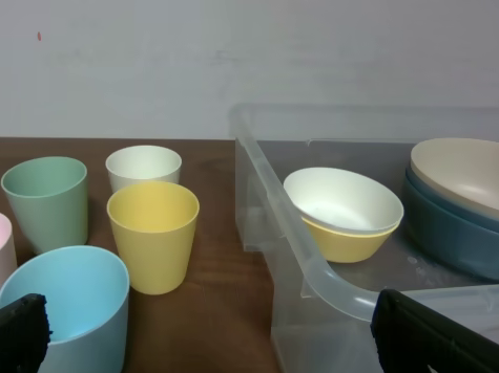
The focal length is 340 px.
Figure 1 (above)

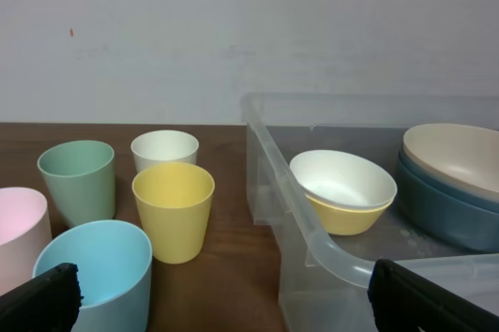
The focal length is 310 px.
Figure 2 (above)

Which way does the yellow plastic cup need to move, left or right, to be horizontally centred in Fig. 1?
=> Right.
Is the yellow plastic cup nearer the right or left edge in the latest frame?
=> Right.
